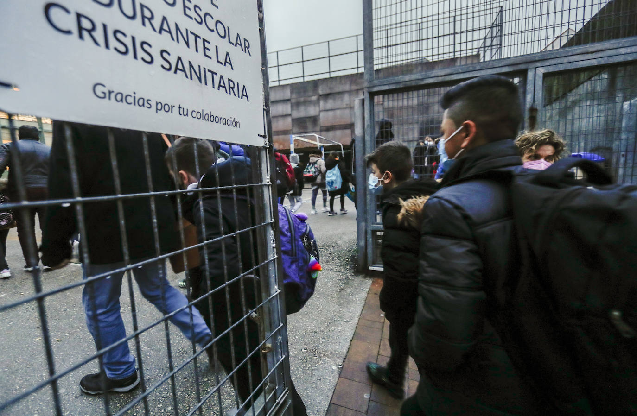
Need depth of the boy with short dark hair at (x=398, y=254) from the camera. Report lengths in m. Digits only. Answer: 1.806
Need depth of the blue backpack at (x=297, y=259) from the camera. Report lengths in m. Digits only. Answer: 1.842
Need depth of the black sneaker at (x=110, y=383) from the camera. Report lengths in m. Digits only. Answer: 2.043
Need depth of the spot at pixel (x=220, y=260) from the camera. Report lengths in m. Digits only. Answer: 1.557
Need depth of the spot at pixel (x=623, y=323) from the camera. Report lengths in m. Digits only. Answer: 0.975
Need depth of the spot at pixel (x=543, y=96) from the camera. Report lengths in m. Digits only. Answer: 2.960
